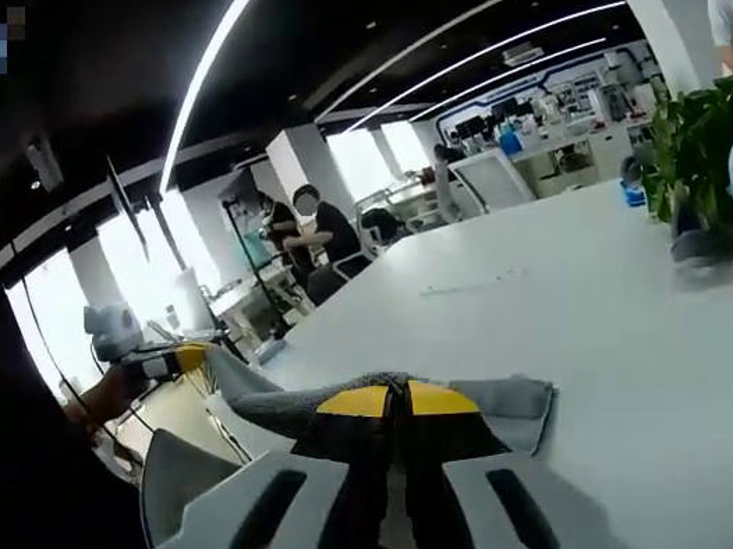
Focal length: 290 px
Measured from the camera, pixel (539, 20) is 2.77 meters away.
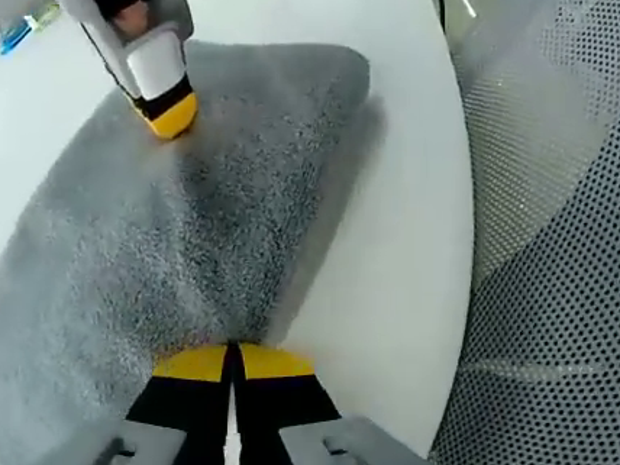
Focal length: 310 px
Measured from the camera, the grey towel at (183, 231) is 0.13 meters away.
